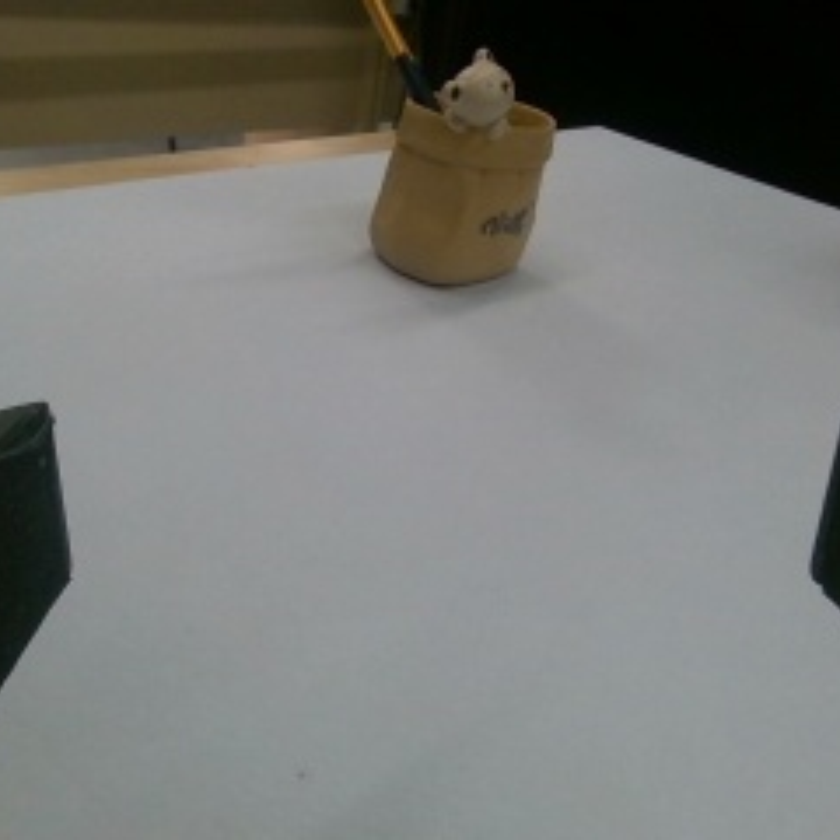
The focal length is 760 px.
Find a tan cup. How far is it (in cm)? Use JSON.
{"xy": [460, 187], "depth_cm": 34.8}
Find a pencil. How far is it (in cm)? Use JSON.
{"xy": [418, 92], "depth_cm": 36.7}
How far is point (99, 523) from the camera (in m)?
0.22
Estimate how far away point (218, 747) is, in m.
0.17
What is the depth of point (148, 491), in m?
0.23
